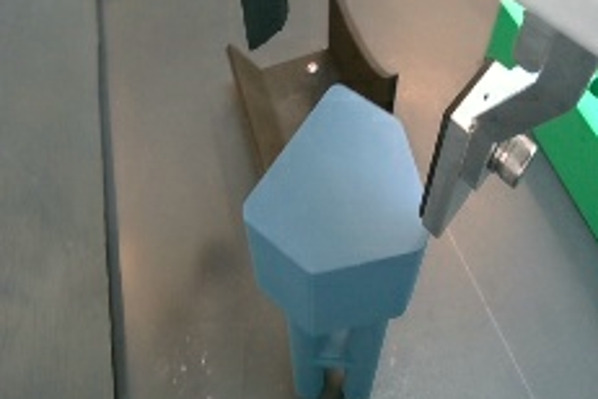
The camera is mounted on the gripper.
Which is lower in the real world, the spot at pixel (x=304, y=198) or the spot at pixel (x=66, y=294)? spot at pixel (x=66, y=294)
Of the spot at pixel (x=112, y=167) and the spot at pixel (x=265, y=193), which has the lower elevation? spot at pixel (x=112, y=167)
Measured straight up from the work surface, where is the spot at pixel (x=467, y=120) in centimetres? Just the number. 19.3
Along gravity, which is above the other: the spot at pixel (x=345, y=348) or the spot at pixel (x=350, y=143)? spot at pixel (x=350, y=143)
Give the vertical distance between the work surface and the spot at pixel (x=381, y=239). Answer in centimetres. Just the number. 15.0
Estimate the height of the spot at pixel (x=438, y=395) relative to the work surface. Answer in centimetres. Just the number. 0.0
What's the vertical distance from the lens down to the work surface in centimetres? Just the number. 26.6
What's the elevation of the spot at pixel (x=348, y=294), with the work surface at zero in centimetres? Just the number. 13.5
